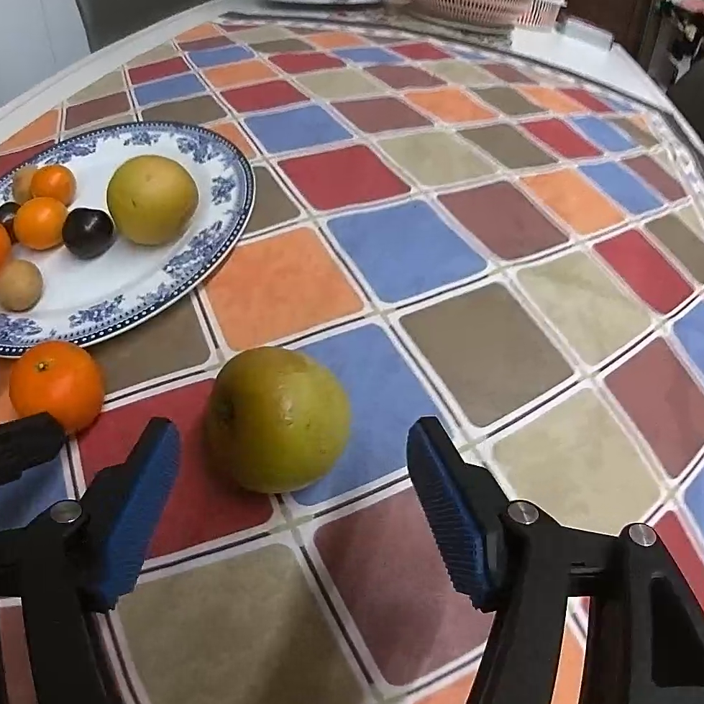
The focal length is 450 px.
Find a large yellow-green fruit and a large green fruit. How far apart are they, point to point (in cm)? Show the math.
Large yellow-green fruit: pixel (152, 199), depth ~ 20.4 cm
Large green fruit: pixel (278, 420), depth ~ 12.6 cm
Gap across the image ~ 10.6 cm
Depth gap = 20.4 - 12.6 = 7.8 cm
Total distance = sqrt(gap across the image**2 + depth gap**2) = sqrt(10.6**2 + 7.8**2) = 13.2 cm
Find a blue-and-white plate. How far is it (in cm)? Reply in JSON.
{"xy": [223, 235], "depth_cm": 22.3}
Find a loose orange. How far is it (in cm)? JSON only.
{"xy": [57, 386], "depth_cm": 14.8}
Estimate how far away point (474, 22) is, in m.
0.537
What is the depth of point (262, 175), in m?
0.279
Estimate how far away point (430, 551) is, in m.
0.134
